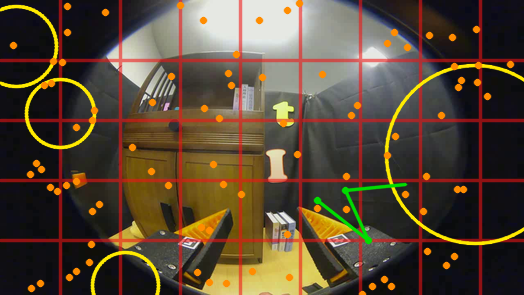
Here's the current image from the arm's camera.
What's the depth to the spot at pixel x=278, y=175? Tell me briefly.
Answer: Roughly 112.1 centimetres.
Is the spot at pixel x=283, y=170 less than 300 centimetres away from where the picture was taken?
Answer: Yes
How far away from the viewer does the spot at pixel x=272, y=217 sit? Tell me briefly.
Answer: About 61.6 centimetres.
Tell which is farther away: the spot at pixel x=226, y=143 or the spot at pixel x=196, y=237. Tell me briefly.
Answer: The farther one is the spot at pixel x=226, y=143.
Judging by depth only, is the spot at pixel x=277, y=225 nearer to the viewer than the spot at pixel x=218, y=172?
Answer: No
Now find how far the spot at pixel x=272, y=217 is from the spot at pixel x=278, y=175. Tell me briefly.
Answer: Somewhere around 53.9 centimetres.
